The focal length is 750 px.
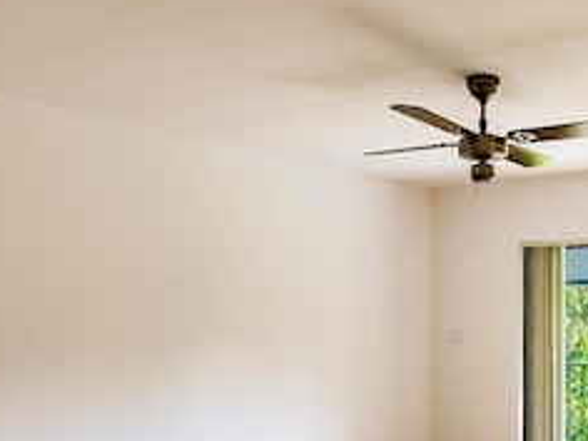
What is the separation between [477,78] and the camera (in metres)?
3.08

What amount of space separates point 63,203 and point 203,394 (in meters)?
1.29

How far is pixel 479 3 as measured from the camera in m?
2.45

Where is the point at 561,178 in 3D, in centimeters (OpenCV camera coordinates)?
(187, -30, 513)

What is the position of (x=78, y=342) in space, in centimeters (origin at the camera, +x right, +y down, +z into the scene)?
(-105, 63, 402)

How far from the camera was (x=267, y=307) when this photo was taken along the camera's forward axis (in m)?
4.85

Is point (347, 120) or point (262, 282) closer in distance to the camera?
point (347, 120)

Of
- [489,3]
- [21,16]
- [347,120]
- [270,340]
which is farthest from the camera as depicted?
[270,340]

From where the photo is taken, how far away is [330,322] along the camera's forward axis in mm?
5212

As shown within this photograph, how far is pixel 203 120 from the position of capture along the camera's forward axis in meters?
4.20

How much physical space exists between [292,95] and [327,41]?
0.74 meters

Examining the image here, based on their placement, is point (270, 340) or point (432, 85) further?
point (270, 340)

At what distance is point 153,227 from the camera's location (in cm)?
435

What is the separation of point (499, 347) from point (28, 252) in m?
3.22

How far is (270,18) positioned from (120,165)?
1.79 meters

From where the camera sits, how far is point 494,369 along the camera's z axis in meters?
5.43

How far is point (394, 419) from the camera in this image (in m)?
5.58

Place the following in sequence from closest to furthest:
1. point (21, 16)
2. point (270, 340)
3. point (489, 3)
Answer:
point (489, 3) → point (21, 16) → point (270, 340)

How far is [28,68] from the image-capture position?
348 centimetres

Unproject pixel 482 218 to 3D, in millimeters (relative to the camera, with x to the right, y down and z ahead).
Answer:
(1426, -22, 5609)

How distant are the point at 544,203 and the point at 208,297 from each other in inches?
95.8

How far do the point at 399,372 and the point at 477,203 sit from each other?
4.66ft

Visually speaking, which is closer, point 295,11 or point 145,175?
point 295,11
